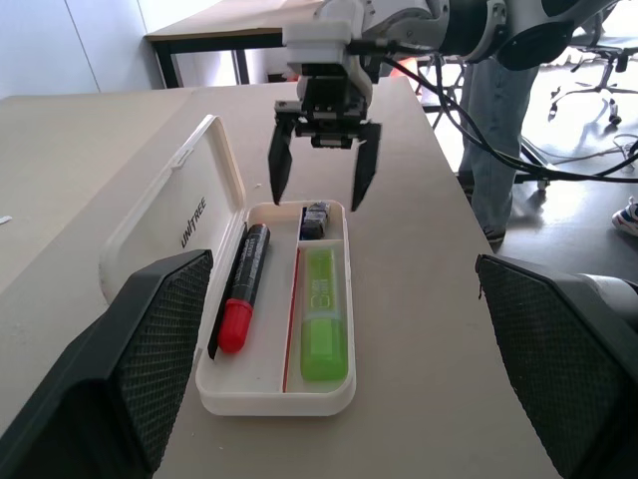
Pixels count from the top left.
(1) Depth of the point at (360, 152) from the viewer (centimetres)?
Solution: 32.4 centimetres
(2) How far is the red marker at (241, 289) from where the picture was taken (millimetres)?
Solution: 280 millimetres
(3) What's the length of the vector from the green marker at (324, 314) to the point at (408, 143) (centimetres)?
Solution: 33.8 centimetres
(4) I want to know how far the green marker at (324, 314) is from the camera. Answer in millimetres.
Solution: 268 millimetres
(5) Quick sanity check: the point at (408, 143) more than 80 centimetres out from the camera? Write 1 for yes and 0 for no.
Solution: 0
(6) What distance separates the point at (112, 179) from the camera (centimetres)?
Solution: 49.6 centimetres
